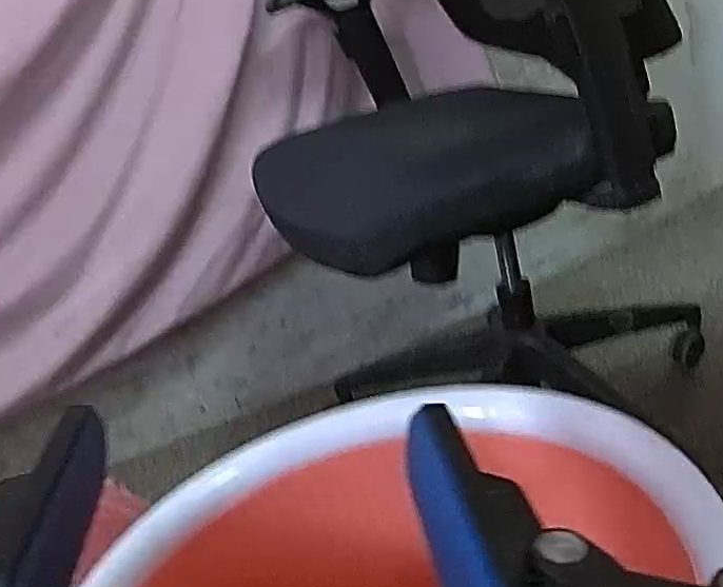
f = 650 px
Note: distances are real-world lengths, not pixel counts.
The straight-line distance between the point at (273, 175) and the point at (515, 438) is 56.5 centimetres.
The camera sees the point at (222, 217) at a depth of 102.5 centimetres.
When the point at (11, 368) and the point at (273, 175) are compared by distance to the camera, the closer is the point at (273, 175).
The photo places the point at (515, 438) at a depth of 30.7 centimetres.
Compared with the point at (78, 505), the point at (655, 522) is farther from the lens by 13.5 centimetres.
